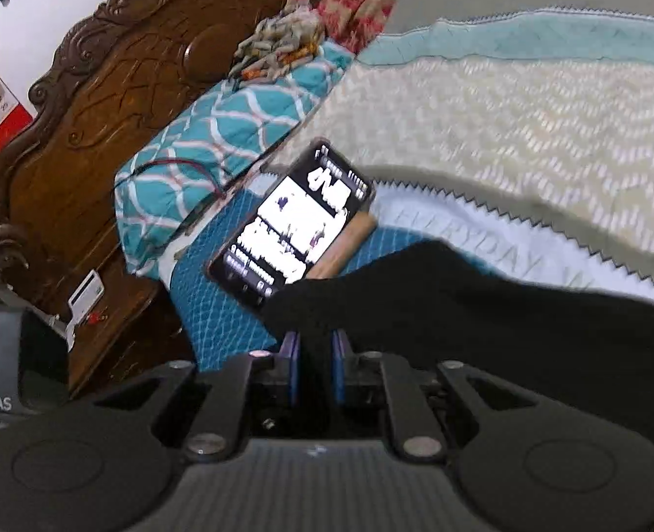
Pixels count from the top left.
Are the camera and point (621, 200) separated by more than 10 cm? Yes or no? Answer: yes
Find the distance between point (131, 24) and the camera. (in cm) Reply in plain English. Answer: The z-distance from the camera to point (131, 24) is 58.7 cm.
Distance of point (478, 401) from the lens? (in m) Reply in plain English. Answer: Point (478, 401) has a depth from the camera of 0.069 m.
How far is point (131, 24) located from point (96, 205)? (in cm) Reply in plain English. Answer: The estimated distance from point (96, 205) to point (131, 24) is 41.9 cm.
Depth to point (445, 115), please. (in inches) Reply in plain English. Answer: Point (445, 115) sits 15.1 in from the camera.
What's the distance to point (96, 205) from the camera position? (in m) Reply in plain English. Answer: Relative to the camera, point (96, 205) sits at a depth of 0.686 m.
